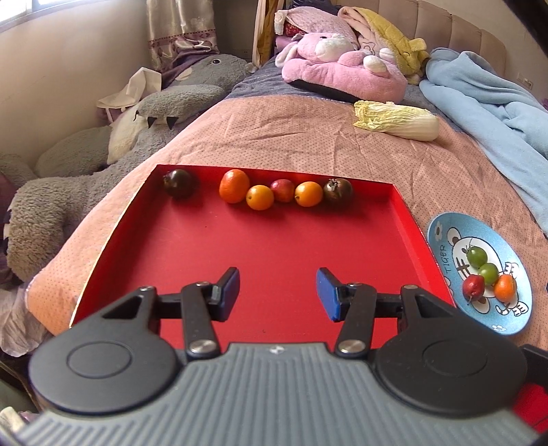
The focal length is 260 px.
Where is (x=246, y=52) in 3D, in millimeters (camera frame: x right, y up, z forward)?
(-229, 1168, 1610)

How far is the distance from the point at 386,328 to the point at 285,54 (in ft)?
2.65

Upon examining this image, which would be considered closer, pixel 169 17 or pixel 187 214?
pixel 187 214

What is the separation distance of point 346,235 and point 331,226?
2.2cm

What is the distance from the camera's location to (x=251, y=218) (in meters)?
0.30

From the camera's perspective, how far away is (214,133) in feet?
1.46

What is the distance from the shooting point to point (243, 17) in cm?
142.8

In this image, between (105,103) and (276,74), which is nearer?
(276,74)

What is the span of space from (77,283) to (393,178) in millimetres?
479

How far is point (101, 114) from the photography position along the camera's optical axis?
39.51 inches

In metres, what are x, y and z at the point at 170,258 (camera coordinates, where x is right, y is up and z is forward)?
(-0.111, -0.049, 0.244)

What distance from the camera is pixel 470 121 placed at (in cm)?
55.5

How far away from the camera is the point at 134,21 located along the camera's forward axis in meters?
0.96

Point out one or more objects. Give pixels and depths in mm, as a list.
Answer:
- napa cabbage (397, 120): 497 mm
- red tray (240, 247): 268 mm

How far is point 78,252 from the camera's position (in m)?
0.24

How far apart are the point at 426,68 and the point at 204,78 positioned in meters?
1.15

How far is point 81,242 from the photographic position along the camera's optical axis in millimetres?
251
